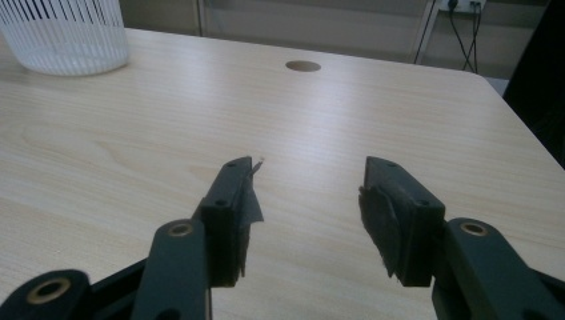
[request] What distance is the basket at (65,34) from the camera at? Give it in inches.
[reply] That's 14.9 inches.
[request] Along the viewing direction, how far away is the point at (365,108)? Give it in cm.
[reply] 36.7 centimetres.
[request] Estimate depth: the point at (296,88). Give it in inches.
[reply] 15.9 inches or so.
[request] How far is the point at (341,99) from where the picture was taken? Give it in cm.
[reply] Maybe 38.6 centimetres.
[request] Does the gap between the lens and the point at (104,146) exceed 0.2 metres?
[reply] yes
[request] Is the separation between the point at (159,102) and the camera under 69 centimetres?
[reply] yes
